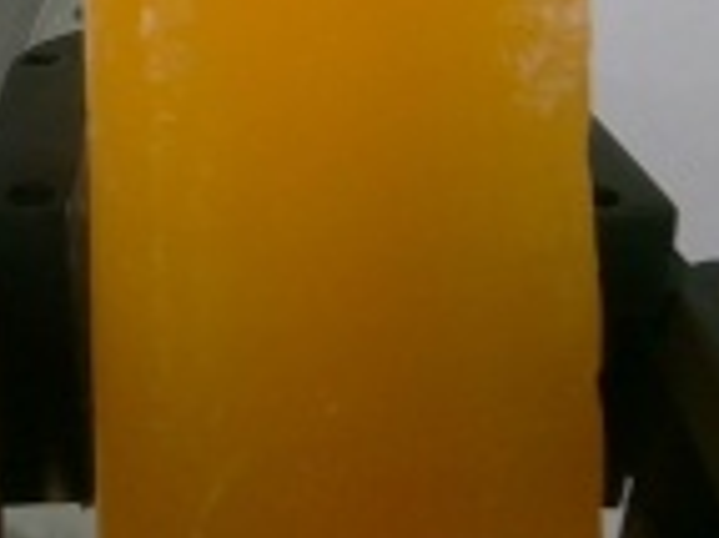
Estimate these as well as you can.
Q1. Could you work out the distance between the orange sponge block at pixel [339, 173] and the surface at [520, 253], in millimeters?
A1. 14 millimeters

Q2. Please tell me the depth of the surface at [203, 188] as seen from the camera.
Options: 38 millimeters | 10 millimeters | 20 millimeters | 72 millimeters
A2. 72 millimeters

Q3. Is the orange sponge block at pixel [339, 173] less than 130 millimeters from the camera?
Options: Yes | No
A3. Yes

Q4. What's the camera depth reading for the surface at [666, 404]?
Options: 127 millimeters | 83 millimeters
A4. 83 millimeters

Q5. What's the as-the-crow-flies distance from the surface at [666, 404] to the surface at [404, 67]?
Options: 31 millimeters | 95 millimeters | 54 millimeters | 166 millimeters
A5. 31 millimeters

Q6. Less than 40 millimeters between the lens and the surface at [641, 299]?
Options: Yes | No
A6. No

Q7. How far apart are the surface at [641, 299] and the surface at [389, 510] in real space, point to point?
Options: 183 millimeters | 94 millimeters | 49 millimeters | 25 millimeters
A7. 25 millimeters

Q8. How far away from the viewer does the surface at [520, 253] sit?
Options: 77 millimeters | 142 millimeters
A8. 77 millimeters

